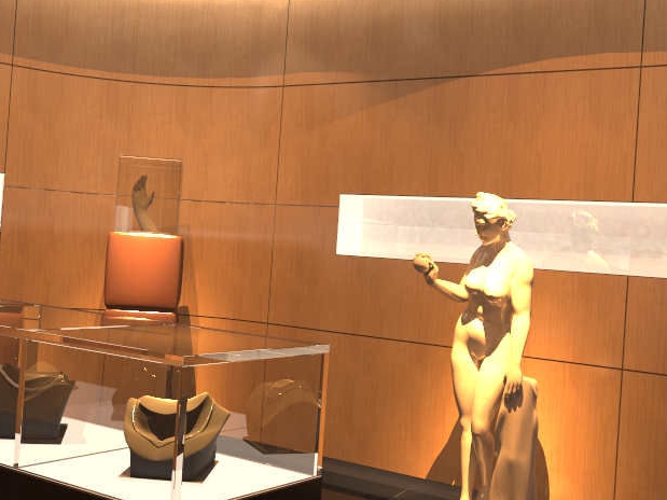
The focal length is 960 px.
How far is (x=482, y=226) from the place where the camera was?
16.3 ft

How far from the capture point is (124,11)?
6879mm

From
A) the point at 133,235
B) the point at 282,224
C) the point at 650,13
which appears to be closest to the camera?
the point at 650,13

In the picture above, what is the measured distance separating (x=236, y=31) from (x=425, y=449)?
3.21m

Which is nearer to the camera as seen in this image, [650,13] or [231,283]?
[650,13]

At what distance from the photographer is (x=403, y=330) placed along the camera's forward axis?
606cm

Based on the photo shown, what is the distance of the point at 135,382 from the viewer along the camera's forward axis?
2.31 metres

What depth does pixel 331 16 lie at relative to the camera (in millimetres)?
6457

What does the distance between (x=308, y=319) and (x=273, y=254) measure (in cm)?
54

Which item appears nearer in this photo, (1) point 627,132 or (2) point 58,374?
(2) point 58,374

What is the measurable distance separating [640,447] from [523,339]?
0.98 m

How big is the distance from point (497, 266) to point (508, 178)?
2.90 feet

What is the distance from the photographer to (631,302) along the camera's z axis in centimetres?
525

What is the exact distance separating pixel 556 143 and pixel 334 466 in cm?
257

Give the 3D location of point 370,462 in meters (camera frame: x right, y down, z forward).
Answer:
(0.23, 1.37, 6.17)

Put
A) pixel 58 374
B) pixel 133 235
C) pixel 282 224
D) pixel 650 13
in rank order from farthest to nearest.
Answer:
pixel 282 224
pixel 133 235
pixel 650 13
pixel 58 374

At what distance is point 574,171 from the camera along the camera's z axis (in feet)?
17.9

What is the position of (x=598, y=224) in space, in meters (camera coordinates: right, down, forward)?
(1.48, -0.14, 5.37)

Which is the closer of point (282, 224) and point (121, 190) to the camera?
point (121, 190)

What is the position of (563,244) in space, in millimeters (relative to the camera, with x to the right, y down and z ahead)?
(1312, -34, 5486)

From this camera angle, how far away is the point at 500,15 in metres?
5.75

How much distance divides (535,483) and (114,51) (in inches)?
164

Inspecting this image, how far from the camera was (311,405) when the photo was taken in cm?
267
